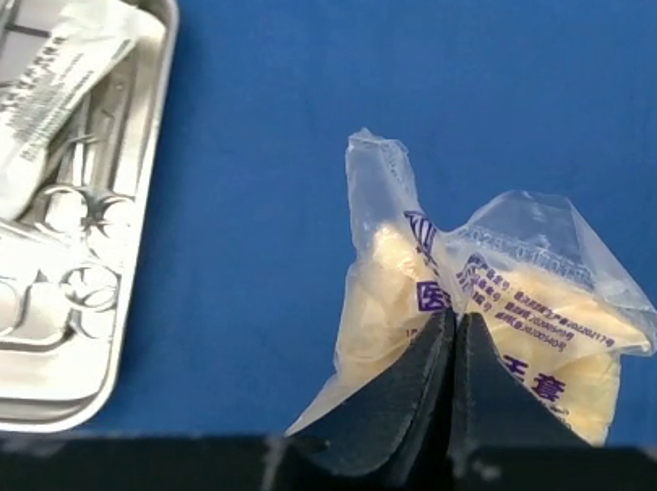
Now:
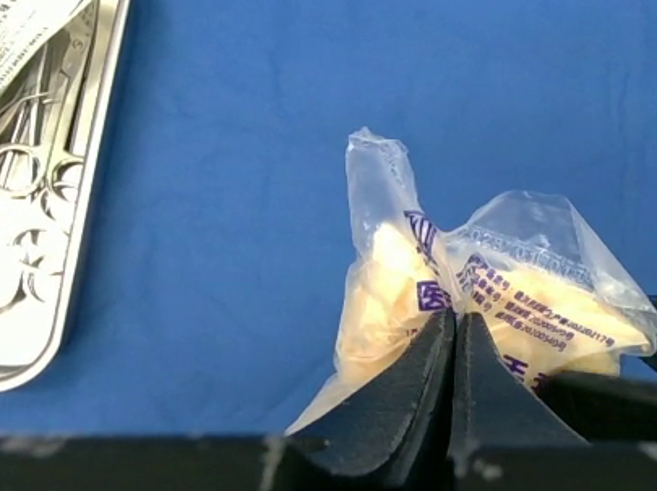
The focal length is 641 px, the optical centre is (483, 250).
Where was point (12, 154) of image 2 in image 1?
[58, 195]
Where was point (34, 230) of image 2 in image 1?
[81, 269]
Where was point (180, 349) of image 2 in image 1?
[224, 379]
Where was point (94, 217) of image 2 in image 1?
[142, 253]
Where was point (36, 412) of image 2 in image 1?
hidden
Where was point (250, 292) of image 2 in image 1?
[290, 322]
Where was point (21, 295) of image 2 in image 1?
[71, 332]
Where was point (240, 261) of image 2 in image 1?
[280, 293]
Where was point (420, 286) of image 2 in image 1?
moved
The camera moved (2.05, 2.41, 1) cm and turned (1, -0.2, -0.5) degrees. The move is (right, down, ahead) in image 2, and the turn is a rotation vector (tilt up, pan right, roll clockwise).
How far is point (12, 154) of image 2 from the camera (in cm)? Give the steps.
Match in image 1: (58, 195)
Lens distortion: too large to triangulate
Estimated depth ~ 33.2 cm
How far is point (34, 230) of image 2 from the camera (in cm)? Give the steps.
Match in image 1: (81, 269)
Lens distortion: small
With the camera's turn undone = (81, 269) rotated by (-1, 0.2, 0.5) degrees = (84, 277)
Disparity in x = 84 - 34 = 50 px
Pixels from centre = 84 - 483 = -399 px
Depth = (focal length * move right - pixels from centre * move ahead) / disparity = (641 * 2.05 - (-399) * 1) / 50 = (1314.05 - (-399)) / 50 = 1713.05 / 50 = 34.3 cm
